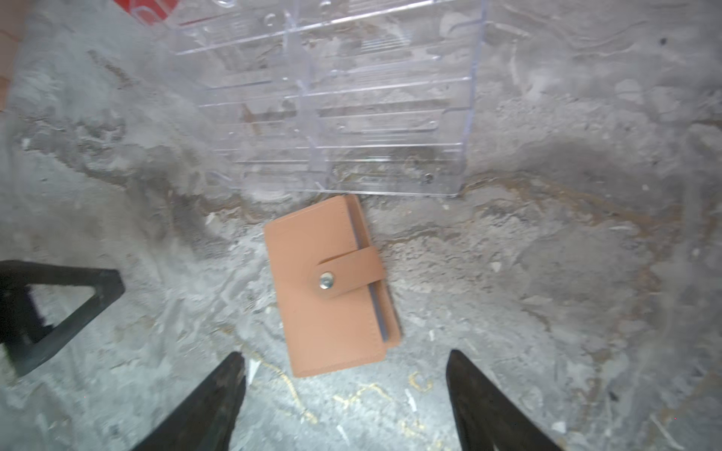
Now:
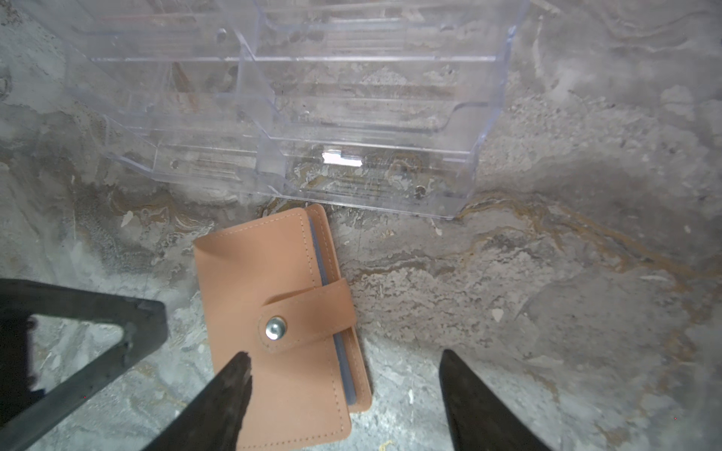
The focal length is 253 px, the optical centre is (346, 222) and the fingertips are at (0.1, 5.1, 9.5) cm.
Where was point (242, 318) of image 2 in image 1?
[301, 277]
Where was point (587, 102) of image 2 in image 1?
[556, 99]
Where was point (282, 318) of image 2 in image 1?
[331, 273]
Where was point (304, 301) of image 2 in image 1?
[346, 261]
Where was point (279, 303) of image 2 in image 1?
[328, 263]
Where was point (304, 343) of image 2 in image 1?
[347, 290]
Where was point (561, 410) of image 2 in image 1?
[553, 337]
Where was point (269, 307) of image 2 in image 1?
[321, 266]
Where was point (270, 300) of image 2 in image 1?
[321, 261]
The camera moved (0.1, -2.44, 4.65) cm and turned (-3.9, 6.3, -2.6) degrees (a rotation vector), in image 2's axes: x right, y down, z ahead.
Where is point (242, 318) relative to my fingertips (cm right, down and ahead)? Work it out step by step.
Same point in image 1: (301, 277)
Lens distortion: small
With the camera's turn undone = (301, 277) rotated by (3.9, -6.3, 2.6) degrees = (270, 258)
Disparity in y = 258 - 318 = -60 px
Pixels from centre = 258 - 222 = 36 px
Depth = (focal length * move down - pixels from centre * move ahead) / disparity = (253 * (-2.44) - 36 * 4.65) / (-60) = (-617.32 - 167.4) / (-60) = -784.72 / (-60) = 13.1 cm
Right of the camera ≈ -5.4 cm
Down from the camera ≈ 4.6 cm
Offset = (right, down, depth) - fingertips = (-5.4, 4.6, 13.1) - (0.1, 5.1, 9.5) = (-5.5, -0.5, 3.6) cm
Is that point where the fingertips would close? no
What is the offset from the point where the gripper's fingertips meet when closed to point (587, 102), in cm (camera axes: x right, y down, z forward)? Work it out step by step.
Same point in image 1: (556, 99)
Lens distortion: small
With the camera's turn undone = (556, 99) rotated by (3.9, -6.3, 2.6) degrees = (524, 97)
Disparity in x = 524 - 587 = -63 px
Pixels from centre = 524 - 346 = 178 px
Depth = (focal length * move right - pixels from centre * move ahead) / disparity = (253 * 0.1 - 178 * 4.65) / (-63) = (25.3 - 827.7) / (-63) = -802.4 / (-63) = 12.7 cm
Right of the camera ≈ 12.2 cm
Down from the camera ≈ -5.6 cm
Offset = (right, down, depth) - fingertips = (12.2, -5.6, 12.7) - (0.1, 5.1, 9.5) = (12.1, -10.7, 3.2) cm
Is that point where the fingertips would close? no
